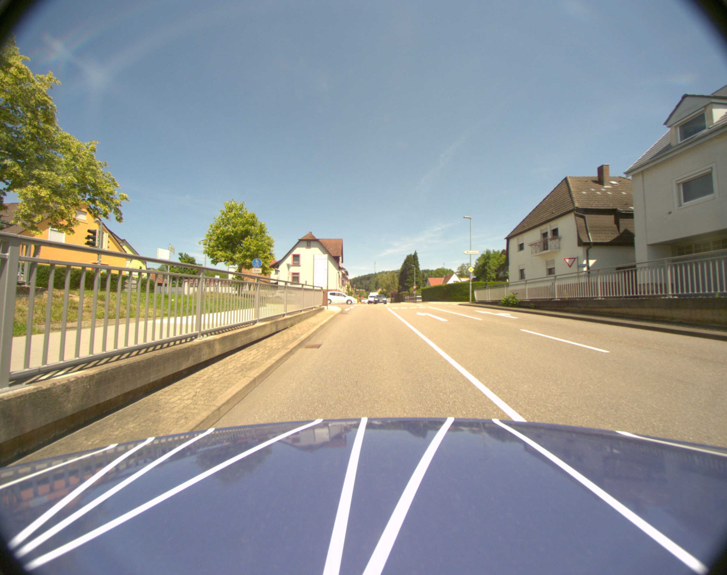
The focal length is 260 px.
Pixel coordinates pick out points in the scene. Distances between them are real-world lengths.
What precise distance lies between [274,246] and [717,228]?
26.4 m

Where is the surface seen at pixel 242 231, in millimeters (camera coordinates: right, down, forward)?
(-9646, -4644, 20091)

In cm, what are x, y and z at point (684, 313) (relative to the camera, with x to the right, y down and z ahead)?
(980, 71, 783)

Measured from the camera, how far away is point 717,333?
7.01 m

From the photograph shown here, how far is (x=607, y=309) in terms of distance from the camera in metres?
10.3

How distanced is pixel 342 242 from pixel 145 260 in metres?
40.1

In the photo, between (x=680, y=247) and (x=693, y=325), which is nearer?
(x=693, y=325)

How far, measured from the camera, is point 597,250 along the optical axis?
59.6 feet

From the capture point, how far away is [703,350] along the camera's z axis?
5.87 m

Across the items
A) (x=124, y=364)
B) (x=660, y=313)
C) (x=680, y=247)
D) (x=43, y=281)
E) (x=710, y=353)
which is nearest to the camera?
(x=43, y=281)

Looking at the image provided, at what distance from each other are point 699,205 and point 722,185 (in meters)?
0.98

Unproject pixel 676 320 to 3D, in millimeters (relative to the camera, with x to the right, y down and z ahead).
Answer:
(9814, 952, 8040)

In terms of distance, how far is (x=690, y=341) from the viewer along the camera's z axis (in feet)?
22.4

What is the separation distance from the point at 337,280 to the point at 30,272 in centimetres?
3238

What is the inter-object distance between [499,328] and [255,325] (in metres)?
8.39

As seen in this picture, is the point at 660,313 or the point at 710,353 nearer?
the point at 710,353

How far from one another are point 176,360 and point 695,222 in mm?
20911

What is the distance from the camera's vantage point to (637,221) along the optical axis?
48.3 ft

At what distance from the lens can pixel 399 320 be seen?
1294cm

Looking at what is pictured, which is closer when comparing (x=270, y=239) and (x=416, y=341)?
(x=416, y=341)

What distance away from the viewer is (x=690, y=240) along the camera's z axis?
12.9 m

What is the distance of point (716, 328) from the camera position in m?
7.13

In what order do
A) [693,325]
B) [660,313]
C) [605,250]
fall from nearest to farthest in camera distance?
1. [693,325]
2. [660,313]
3. [605,250]
